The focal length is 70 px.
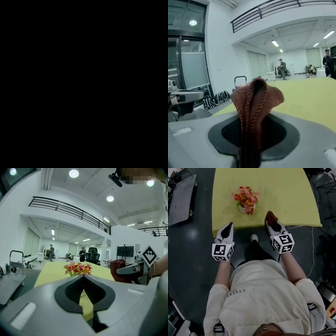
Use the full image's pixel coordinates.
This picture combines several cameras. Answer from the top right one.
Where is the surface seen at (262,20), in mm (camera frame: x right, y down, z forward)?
(327, -2219, 1738)

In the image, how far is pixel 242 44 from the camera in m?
3.382

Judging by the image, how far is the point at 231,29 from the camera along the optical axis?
2.663m

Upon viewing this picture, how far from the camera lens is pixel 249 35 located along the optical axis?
86.79 inches

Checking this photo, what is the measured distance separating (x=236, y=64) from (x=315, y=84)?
309.9 cm

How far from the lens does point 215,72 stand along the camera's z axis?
2.294 m

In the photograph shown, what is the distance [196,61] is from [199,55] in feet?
0.782

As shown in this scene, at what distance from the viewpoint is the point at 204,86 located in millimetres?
2361

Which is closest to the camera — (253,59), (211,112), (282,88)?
(282,88)

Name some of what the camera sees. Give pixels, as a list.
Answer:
- reddish cloth [254, 95]

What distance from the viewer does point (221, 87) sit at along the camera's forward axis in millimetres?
2546

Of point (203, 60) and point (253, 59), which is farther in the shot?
point (253, 59)

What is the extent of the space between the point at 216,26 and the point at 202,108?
315.3 centimetres

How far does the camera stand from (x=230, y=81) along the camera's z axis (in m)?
2.851

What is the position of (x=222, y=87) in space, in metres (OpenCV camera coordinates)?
(-1.149, 0.145, 2.570)

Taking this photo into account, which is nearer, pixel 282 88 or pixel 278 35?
pixel 282 88

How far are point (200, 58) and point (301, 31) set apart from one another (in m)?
4.584

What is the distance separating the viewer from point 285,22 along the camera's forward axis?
1504 mm
